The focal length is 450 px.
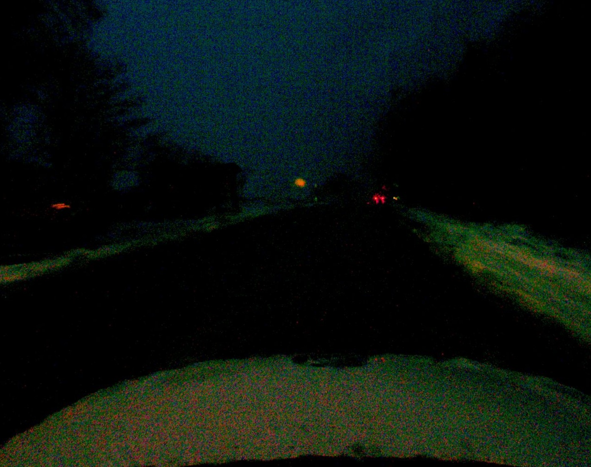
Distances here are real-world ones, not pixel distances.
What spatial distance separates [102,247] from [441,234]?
340 inches

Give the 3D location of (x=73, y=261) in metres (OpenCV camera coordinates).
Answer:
(-4.33, 0.48, 9.35)

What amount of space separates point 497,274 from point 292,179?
3915 centimetres

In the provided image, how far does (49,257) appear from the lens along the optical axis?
10055 mm

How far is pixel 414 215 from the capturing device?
20144 mm

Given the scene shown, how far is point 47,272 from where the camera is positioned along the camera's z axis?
8407mm

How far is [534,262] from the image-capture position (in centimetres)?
752

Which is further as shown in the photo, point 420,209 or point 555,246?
point 420,209

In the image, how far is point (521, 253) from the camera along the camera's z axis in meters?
8.28

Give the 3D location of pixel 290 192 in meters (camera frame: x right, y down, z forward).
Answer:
(-0.38, -4.18, 44.99)

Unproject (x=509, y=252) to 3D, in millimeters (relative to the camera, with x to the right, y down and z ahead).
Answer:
(4243, 340, 8757)

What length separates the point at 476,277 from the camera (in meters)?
6.58

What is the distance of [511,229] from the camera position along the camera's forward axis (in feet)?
39.6

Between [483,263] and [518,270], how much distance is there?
58cm

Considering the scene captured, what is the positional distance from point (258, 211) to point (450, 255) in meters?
19.3

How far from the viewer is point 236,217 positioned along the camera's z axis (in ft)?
73.8

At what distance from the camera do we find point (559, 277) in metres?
6.28

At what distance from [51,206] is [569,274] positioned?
11.0 meters

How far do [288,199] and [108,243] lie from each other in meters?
33.3
